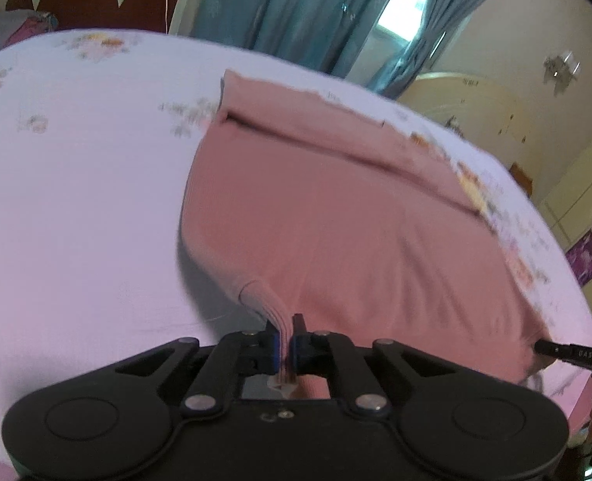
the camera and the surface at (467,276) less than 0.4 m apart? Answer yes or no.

Yes

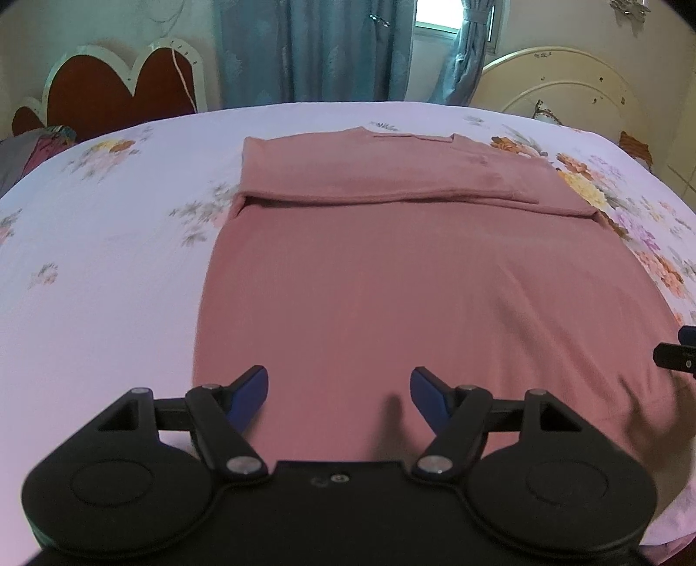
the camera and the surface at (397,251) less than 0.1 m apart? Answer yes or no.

No

